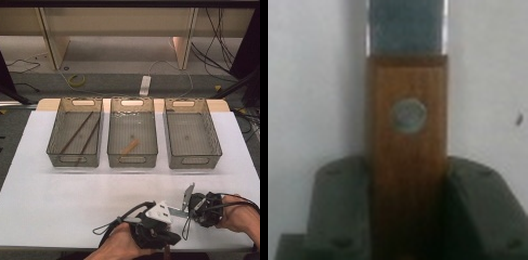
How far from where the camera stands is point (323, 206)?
78mm

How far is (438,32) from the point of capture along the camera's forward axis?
0.293 feet

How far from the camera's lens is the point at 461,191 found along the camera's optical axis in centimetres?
8.2

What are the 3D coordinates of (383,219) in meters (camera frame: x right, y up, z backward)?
(-0.002, -0.014, -0.086)

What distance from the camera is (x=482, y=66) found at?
11.0 centimetres

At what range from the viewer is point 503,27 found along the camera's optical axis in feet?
0.359

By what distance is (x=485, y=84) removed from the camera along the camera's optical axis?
0.111 metres

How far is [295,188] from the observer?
106 mm

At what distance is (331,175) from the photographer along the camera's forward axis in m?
0.091

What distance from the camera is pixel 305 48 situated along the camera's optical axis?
10.2 centimetres

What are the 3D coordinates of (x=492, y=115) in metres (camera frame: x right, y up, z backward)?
(0.018, 0.003, -0.112)

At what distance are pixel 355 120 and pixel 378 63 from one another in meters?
0.022

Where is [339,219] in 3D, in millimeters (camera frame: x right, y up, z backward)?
(-8, -12, -74)
